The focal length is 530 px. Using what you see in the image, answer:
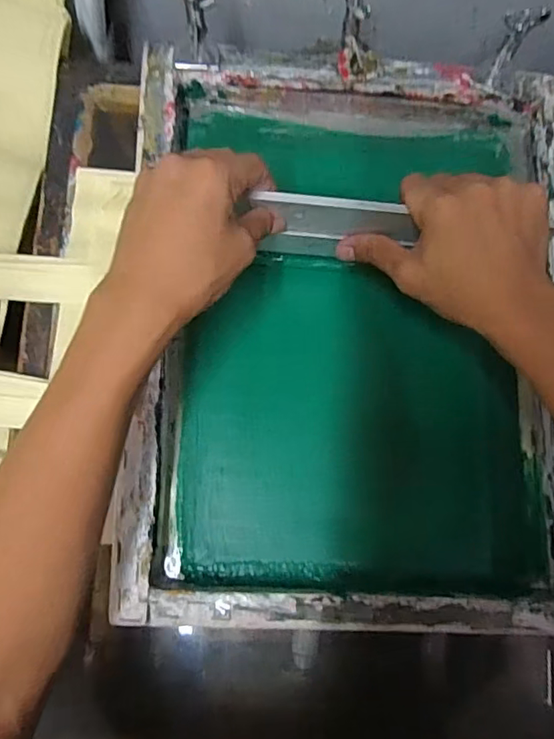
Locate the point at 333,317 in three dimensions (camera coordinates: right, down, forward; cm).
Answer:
(4.8, -4.2, 44.6)

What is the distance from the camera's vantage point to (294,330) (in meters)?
0.443

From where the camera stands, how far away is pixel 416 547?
0.412 meters

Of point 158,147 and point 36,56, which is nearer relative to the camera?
point 158,147

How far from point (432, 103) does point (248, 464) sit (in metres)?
0.342

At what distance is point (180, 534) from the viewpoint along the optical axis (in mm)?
398

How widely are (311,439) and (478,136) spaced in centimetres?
30.9

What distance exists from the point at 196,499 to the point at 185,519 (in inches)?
0.67

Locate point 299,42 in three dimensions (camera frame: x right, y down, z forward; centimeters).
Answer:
(2.6, -35.0, 59.8)

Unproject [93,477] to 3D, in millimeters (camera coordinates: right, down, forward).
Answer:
(-96, 58, 278)

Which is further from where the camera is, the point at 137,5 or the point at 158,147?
the point at 137,5

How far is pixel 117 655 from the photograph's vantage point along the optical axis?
513mm

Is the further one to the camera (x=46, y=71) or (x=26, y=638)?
(x=46, y=71)

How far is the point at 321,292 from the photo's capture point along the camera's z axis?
0.446m

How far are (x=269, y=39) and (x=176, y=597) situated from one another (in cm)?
57.0

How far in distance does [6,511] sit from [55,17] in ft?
1.444

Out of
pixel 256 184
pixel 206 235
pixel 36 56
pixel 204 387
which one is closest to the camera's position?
pixel 206 235

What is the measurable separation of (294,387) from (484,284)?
0.170 metres

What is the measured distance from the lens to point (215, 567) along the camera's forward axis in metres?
0.393

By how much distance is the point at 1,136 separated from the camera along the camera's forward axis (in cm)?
48.5

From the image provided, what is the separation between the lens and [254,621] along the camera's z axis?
0.354 meters

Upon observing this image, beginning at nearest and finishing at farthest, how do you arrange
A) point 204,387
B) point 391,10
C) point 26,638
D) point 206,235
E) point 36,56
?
point 26,638
point 206,235
point 204,387
point 36,56
point 391,10

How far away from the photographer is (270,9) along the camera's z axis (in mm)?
566
